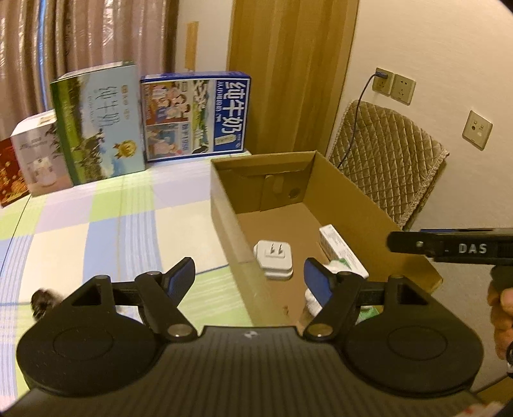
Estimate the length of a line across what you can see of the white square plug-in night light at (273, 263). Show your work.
Physical size ≈ 6.3 cm
Opposite edges: (272, 240), (274, 279)
Size in pixels = √((274 - 272)² + (279 - 240)²) = 39 px
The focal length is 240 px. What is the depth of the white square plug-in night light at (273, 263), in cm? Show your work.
Depth = focal length · physical size / size in pixels = 240 · 6.3 / 39 = 38.8 cm
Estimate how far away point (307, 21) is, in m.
0.60
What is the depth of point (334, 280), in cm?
9.9
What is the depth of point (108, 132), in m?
0.46
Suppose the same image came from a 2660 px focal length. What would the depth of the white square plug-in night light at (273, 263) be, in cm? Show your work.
Depth = focal length · physical size / size in pixels = 2660 · 6.3 / 39 = 429.7 cm
